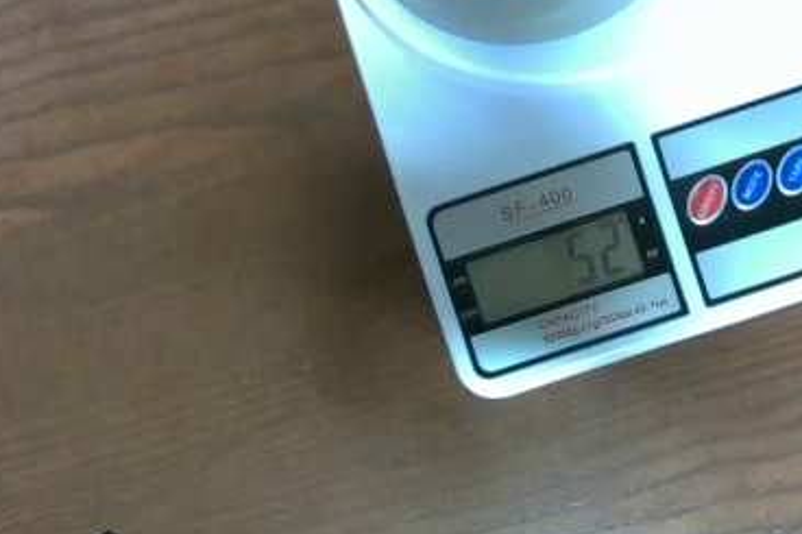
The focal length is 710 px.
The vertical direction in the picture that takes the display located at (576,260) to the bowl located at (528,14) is up.
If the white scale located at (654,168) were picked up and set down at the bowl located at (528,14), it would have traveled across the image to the left.
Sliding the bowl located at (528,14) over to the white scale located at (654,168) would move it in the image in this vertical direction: down.
